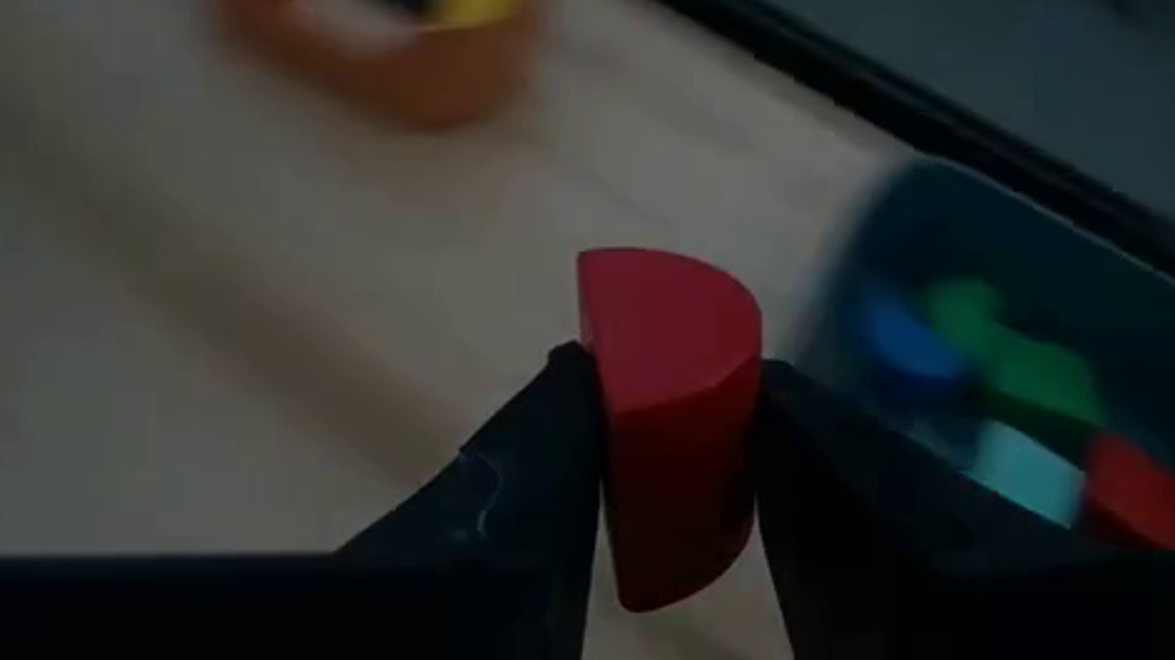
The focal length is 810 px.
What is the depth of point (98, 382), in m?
0.247
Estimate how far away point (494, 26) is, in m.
0.299
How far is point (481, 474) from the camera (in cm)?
7.1
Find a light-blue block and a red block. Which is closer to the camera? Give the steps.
Light-blue block: at (1019, 466), depth ≈ 26.1 cm
Red block: at (670, 312), depth ≈ 9.5 cm
Depths: 9.5 < 26.1
Answer: red block
